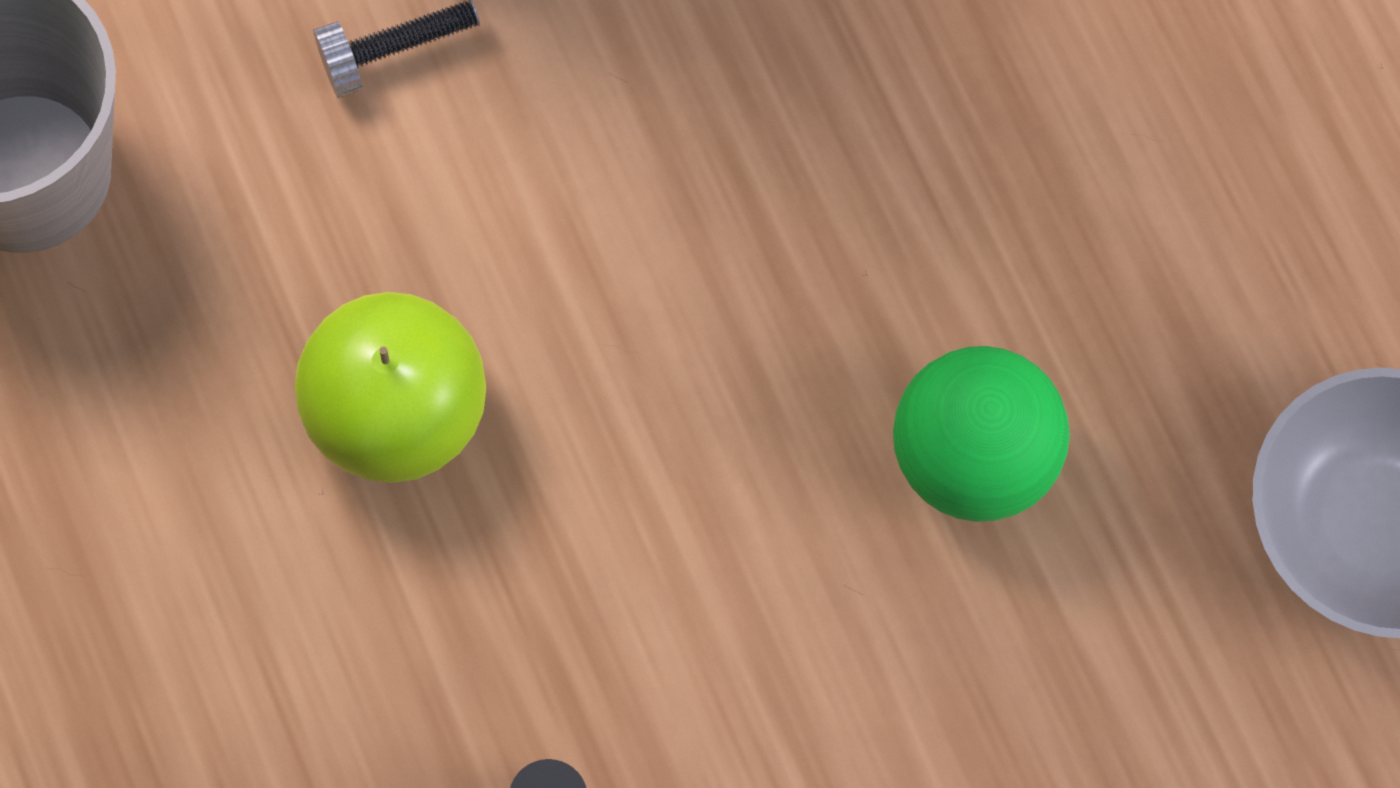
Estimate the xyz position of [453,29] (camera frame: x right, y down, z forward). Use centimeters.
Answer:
(-8.2, -12.1, 107.0)

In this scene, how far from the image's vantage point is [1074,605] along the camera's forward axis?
1030mm

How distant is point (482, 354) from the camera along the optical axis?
3.442 ft

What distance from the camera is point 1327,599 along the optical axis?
101.8 centimetres

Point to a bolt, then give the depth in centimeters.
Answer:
(385, 43), 106.4 centimeters

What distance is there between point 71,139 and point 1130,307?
1.159ft

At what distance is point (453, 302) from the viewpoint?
3.458ft

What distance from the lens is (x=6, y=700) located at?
39.76 inches

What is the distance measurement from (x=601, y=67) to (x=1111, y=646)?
0.257 metres

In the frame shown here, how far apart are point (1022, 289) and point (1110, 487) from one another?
7.3cm

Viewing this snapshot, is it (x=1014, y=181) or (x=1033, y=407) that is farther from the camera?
(x=1014, y=181)

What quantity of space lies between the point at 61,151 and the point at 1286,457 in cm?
41.1

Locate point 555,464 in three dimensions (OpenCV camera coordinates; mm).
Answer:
(-47, 23, 1039)

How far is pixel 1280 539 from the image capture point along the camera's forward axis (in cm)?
102.4

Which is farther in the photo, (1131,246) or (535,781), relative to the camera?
(1131,246)

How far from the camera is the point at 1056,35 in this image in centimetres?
108.9

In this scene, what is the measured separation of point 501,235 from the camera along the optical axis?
1062 millimetres
